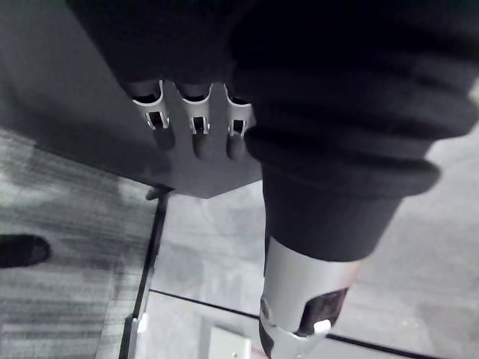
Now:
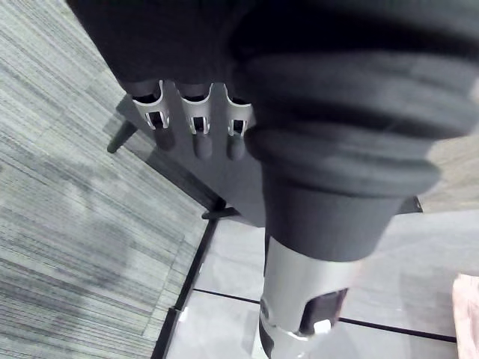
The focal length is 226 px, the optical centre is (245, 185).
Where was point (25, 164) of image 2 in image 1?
out of view
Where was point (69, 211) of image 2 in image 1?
out of view
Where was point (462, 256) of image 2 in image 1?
out of view
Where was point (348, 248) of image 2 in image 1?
on the gripper
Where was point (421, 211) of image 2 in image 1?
hidden
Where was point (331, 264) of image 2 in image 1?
on the gripper
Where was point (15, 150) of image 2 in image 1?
out of view
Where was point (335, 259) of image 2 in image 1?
on the gripper
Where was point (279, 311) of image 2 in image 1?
on the gripper
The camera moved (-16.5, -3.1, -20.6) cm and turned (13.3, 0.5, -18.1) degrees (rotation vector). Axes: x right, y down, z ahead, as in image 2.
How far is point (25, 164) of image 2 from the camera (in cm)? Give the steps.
Match in image 1: out of view, so can't triangulate
Depth by eye ≈ 51.8 cm
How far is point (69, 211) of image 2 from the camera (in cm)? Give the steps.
Match in image 1: out of view, so can't triangulate
Depth by eye ≈ 56.8 cm
